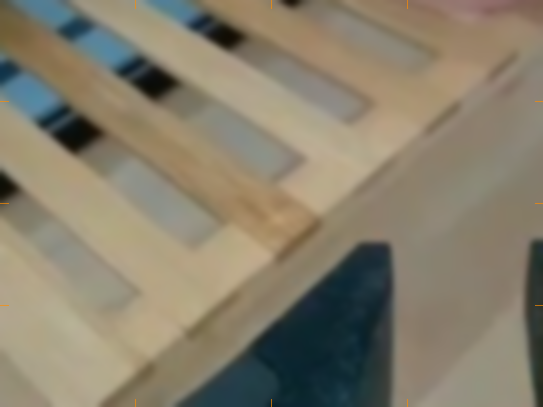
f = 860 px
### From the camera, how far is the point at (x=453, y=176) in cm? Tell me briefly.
43.2 centimetres from the camera.

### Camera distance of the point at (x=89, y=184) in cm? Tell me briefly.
That's 23.1 centimetres.

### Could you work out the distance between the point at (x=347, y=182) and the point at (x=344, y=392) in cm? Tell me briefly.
They're about 15.1 centimetres apart.

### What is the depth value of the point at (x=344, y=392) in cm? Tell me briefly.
The depth is 6.8 centimetres.

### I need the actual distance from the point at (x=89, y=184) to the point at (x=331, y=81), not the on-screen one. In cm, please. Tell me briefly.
That's roughly 7.2 centimetres.

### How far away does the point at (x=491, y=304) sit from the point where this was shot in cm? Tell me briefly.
I'd say 38.1 centimetres.

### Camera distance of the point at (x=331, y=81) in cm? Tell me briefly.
Its depth is about 24.4 centimetres.

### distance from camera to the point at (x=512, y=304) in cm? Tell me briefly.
About 37.9 centimetres.

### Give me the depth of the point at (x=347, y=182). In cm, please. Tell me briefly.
About 21.7 centimetres.

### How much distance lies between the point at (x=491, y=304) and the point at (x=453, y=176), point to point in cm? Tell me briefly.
Roughly 7.8 centimetres in a straight line.

